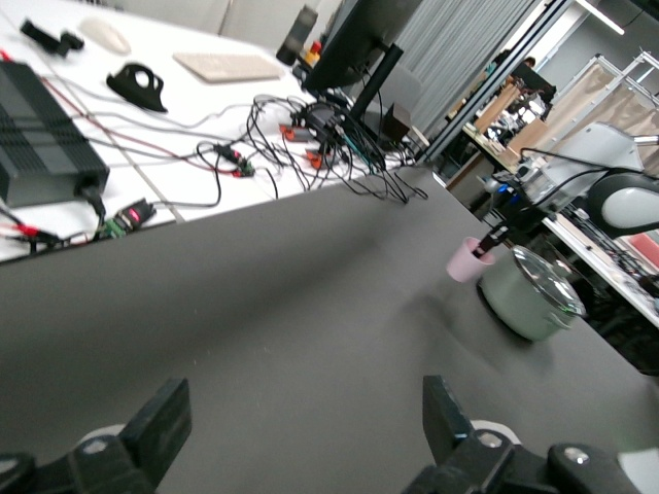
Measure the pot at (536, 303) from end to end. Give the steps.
Real size ≈ 22.0 cm
Opposite edges: (498, 261), (560, 328)
Apparent size = √((560 − 498)² + (328 − 261)²) = 91 px
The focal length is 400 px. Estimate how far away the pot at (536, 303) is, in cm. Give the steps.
Depth = focal length × real size ÷ apparent size = 400 × 22.0 ÷ 91 = 96.7 cm
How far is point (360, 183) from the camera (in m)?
1.135
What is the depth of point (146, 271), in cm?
54.1
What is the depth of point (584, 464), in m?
0.092
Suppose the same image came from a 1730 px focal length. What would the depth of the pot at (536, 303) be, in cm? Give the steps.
Depth = focal length × real size ÷ apparent size = 1730 × 22.0 ÷ 91 = 418.2 cm
